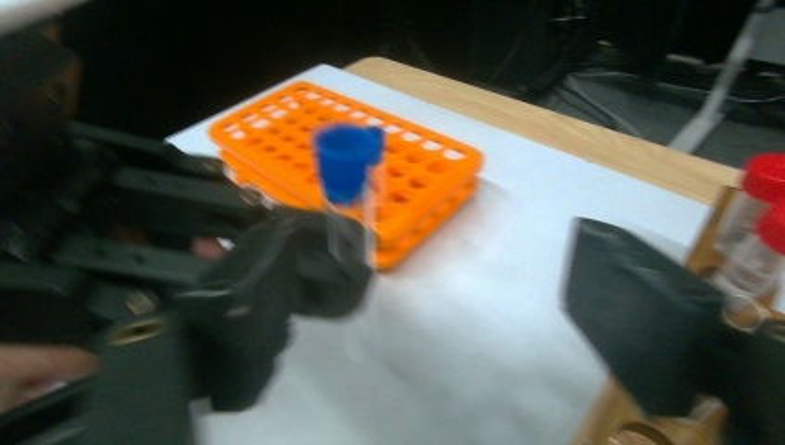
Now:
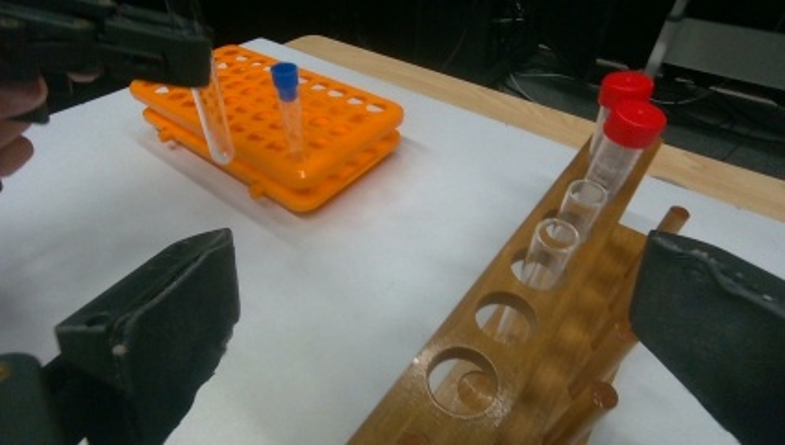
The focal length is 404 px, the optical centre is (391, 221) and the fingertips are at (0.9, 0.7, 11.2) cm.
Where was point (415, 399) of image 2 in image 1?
out of view
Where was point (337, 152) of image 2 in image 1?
[420, 207]
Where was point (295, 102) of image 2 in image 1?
[379, 166]
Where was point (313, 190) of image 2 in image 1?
[394, 246]
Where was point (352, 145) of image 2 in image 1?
[435, 198]
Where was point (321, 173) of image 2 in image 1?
[404, 231]
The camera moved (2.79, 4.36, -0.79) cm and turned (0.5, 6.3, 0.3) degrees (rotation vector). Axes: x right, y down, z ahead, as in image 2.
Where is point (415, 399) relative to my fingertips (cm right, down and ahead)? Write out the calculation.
Match in image 1: out of view, so can't triangulate
Depth by eye ≈ 12.7 cm
Right of the camera = (x - centre x) * depth / focal length = (415 - 391) * 12.7 / 404 = 0.8 cm
Down from the camera = (y - centre y) * depth / focal length = (399 - 221) * 12.7 / 404 = 5.6 cm
Offset = (right, down, depth) - fingertips = (0.8, 5.6, 12.7) - (0.9, 0.7, 11.2) = (-0.1, 4.9, 1.5) cm
Between the fingers? no
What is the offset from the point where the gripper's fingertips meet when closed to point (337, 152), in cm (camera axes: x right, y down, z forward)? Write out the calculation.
Match in image 1: (420, 207)
Lens distortion: small
Without the rotation = (420, 207) rotated by (-0.5, -6.3, -0.3) degrees = (375, 211)
Shift in y = 211 - 152 = 59 px
Pixels from centre = 211 - 221 = -10 px
Depth = (focal length * move down - pixels from centre * move ahead) / shift = (404 * 4.36 - (-10) * (-0.79)) / 59 = (1761.44 - 7.9) / 59 = 1753.54 / 59 = 29.7 cm
Right of the camera = (x - centre x) * depth / focal length = (337 - 391) * 29.7 / 404 = -4.0 cm
Down from the camera = (y - centre y) * depth / focal length = (152 - 221) * 29.7 / 404 = -5.1 cm
Offset = (right, down, depth) - fingertips = (-4.0, -5.1, 29.7) - (0.9, 0.7, 11.2) = (-4.9, -5.8, 18.5) cm
Between the fingers? no
